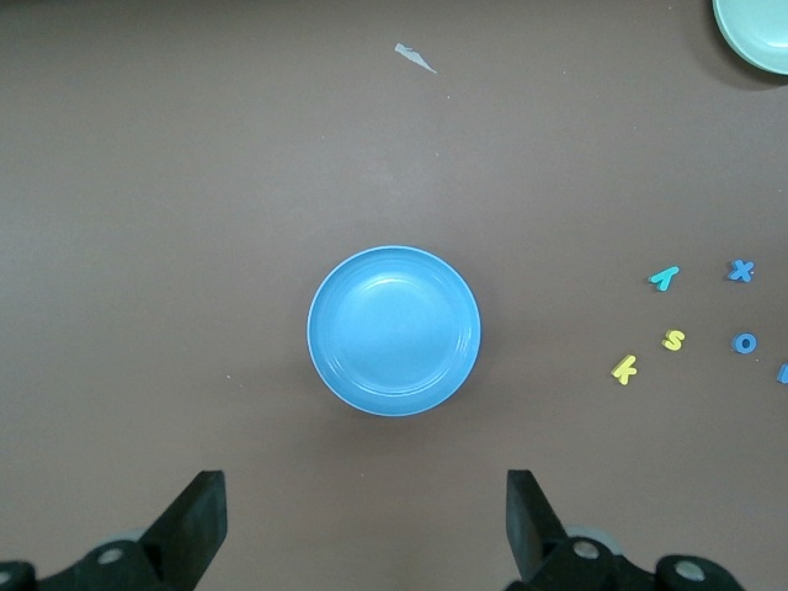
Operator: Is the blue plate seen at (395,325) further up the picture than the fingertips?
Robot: yes
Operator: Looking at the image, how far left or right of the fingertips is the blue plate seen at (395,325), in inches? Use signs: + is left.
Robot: -0.3
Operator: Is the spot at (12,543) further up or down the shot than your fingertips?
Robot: down
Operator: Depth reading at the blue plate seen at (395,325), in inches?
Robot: 22.1
